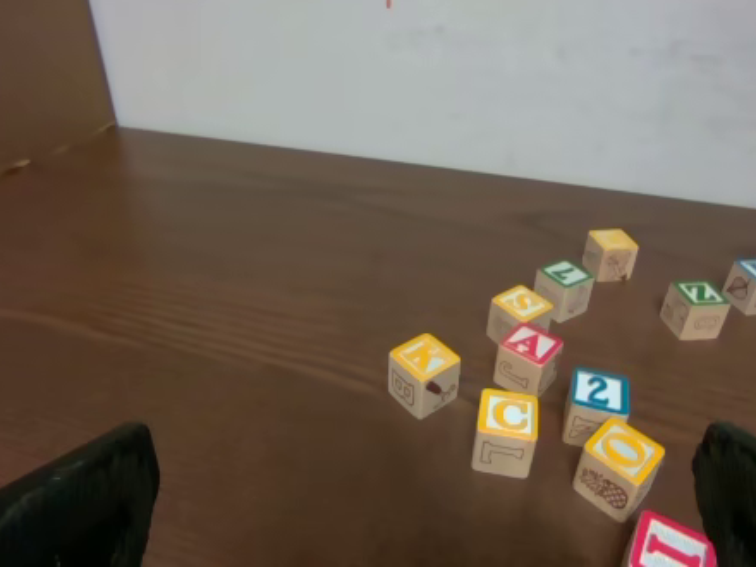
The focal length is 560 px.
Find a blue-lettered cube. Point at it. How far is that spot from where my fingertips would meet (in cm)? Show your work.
Where the fingertips would meet: pixel (415, 455), depth ≈ 9.5 cm
Blue-lettered cube: pixel (598, 397), depth ≈ 29.1 cm
Ahead = object depth − fingertip depth = 29.1 − 9.5 = 19.6 cm
Right of the fingertips ≈ 9.4 cm
Down from the fingertips ≈ 3.9 cm
Distance = √(ahead² + right² + down²) = √(19.6² + 9.4² + 3.9²) = 22.1 cm
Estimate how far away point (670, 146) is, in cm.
56.8
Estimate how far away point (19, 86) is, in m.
0.56
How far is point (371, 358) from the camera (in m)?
0.35
